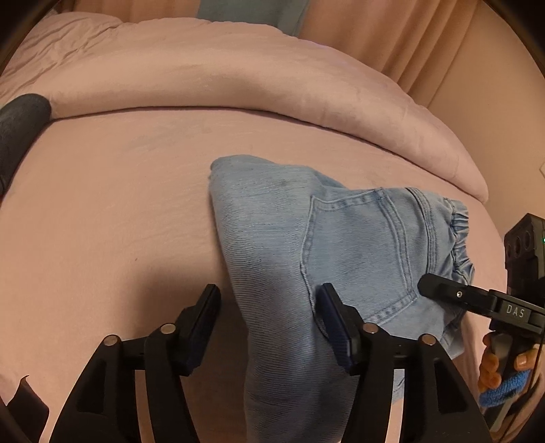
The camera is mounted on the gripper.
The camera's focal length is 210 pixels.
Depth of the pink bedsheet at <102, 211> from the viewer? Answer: It's about 12.0 cm away.
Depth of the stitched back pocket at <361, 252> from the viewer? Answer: It's about 12.2 cm away.
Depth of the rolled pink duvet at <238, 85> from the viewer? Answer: It's about 20.4 cm away.
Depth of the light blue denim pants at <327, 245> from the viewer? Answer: It's about 11.6 cm away.
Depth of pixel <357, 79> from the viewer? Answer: It's about 35.9 cm away.
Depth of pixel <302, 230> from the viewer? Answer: It's about 11.1 cm away.
